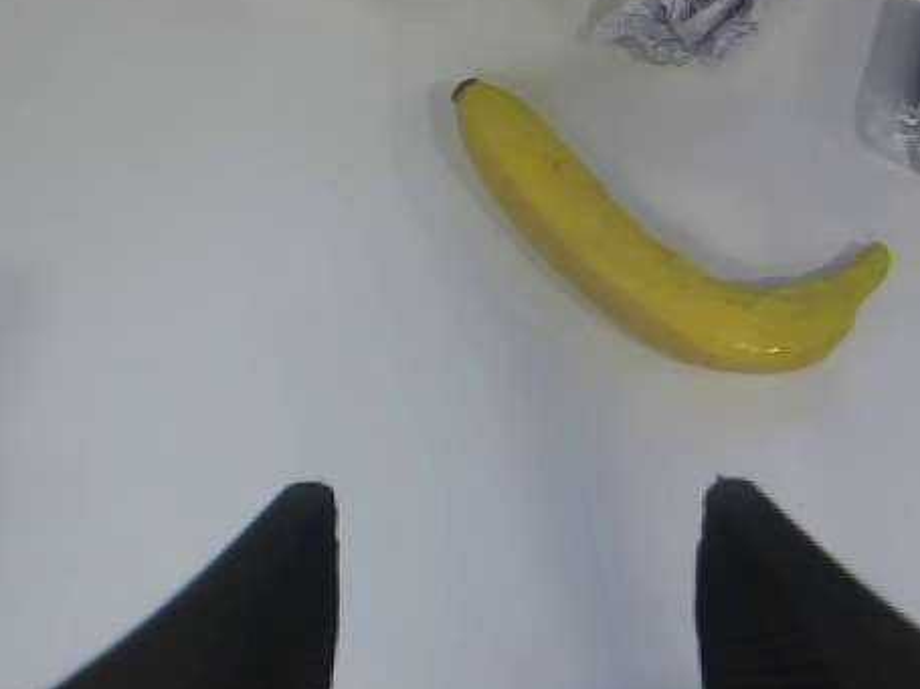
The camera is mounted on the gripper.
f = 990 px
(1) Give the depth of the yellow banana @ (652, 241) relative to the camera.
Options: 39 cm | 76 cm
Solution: 39 cm
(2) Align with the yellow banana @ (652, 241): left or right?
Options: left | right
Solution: right
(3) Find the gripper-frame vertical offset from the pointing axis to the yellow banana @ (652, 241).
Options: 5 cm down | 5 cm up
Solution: 5 cm down
